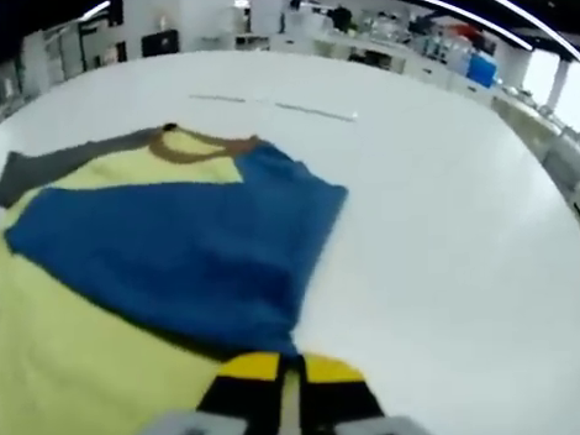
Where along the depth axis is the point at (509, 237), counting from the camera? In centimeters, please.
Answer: Roughly 18.8 cm.
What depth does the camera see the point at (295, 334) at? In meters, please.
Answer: Roughly 0.127 m.
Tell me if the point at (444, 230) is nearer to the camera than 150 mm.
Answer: Nope.
